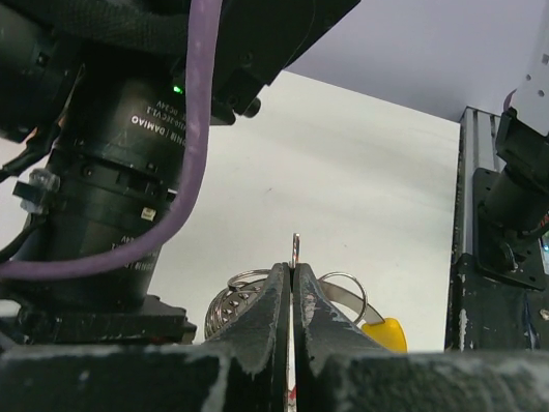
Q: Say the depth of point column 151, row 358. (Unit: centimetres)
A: Approx. 3.3 centimetres
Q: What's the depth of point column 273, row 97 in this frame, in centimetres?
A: Approx. 62.3 centimetres
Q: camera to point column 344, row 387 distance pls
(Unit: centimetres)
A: Approx. 3.2 centimetres
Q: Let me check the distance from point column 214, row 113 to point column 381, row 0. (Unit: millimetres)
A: Approx. 578 millimetres
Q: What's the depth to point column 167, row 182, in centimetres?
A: Approx. 17.7 centimetres
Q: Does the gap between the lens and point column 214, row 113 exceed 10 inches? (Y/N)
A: N
